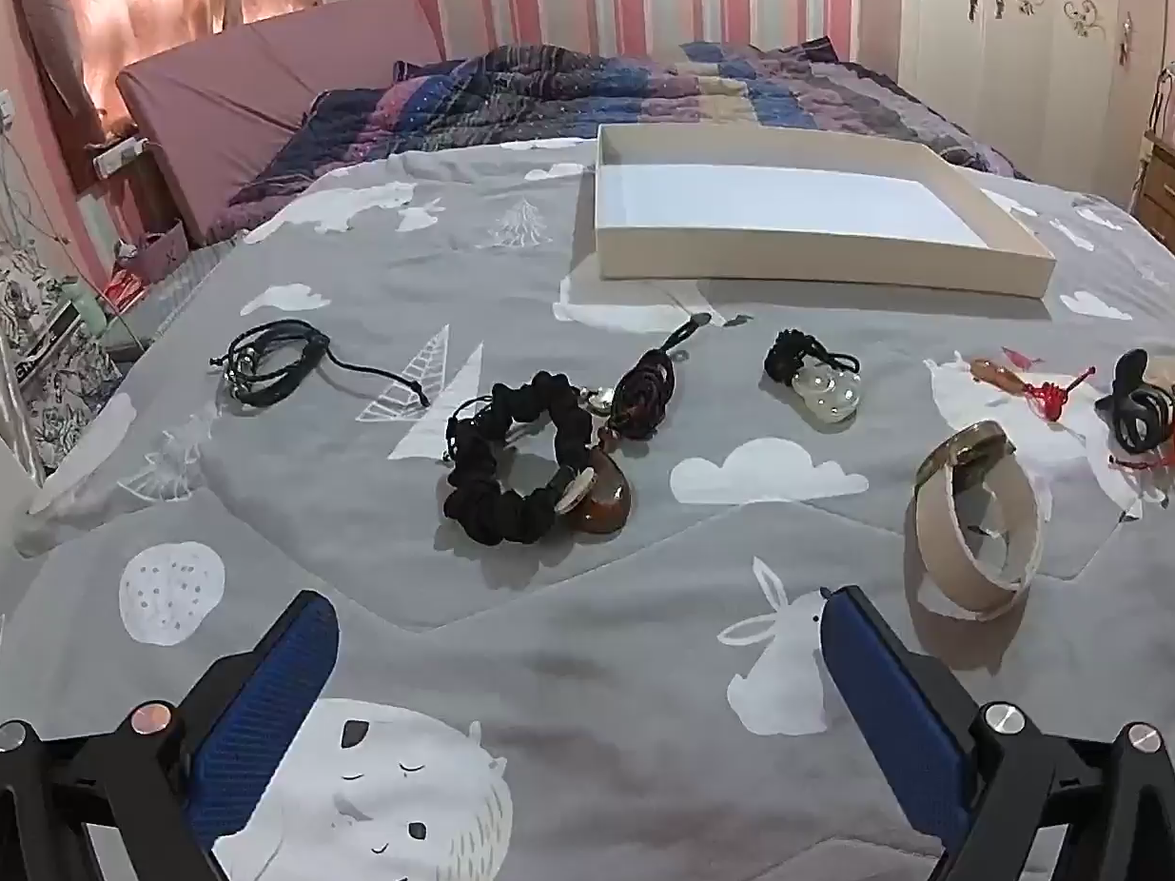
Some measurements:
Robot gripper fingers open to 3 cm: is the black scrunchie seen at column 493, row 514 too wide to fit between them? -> Yes
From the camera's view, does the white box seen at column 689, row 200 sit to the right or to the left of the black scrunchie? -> Right
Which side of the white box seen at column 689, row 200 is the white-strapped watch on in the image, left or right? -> Right
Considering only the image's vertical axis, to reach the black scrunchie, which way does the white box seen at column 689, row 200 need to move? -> Down
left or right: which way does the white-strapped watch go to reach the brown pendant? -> Left
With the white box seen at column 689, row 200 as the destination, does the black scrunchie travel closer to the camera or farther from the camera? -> Farther
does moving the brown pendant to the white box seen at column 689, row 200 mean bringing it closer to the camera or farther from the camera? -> Farther
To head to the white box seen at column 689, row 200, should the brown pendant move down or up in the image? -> Up
